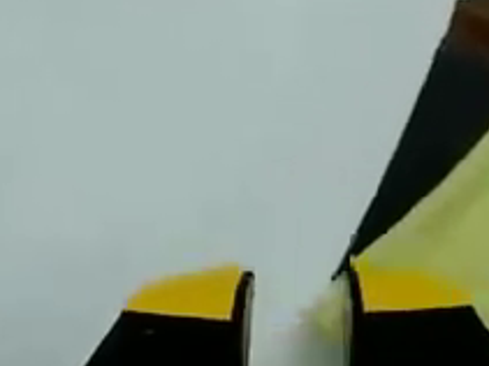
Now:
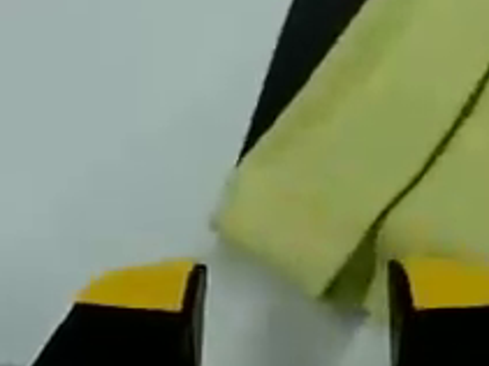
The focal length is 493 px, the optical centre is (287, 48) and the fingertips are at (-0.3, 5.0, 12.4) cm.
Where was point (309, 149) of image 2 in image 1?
[463, 246]
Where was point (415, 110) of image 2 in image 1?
out of view
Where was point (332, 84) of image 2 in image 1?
[482, 176]
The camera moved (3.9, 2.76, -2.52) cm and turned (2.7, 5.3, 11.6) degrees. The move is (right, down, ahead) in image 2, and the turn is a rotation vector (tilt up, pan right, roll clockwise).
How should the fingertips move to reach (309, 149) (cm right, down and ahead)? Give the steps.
Match in image 1: (463, 246)
Lens distortion: too large to triangulate
Depth by eye ~ 16.1 cm
Right of the camera = (x - centre x) * depth / focal length = (309 - 287) * 16.1 / 493 = 0.7 cm
Down from the camera = (y - centre y) * depth / focal length = (149 - 48) * 16.1 / 493 = 3.3 cm
Offset = (right, down, depth) - fingertips = (0.7, 3.3, 16.1) - (-0.3, 5.0, 12.4) = (1.0, -1.7, 3.7) cm
Between the fingers? no
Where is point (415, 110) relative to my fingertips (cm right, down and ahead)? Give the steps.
Match in image 1: out of view, so can't triangulate
Depth by eye ~ 15.5 cm
Right of the camera ~ 4.2 cm
Down from the camera ~ 2.0 cm
Offset = (right, down, depth) - fingertips = (4.2, 2.0, 15.5) - (-0.3, 5.0, 12.4) = (4.5, -3.0, 3.1) cm
Between the fingers? no
